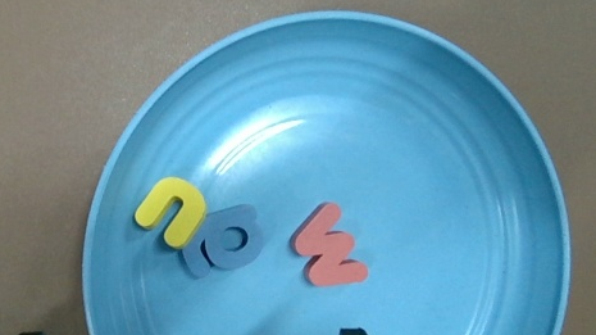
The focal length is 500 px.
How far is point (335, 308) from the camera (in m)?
0.212
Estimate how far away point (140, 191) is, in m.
0.194
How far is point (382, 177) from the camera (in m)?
0.215
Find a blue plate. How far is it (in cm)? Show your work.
Location: (359, 112)
Edge pixels: (84, 281), (560, 190)
Apparent span = √((560 - 84)² + (281 - 190)²) = 485 px
Physical span ≈ 19.2 cm
Depth = focal length · physical span / apparent span = 500 · 19.2 / 485 = 19.8 cm
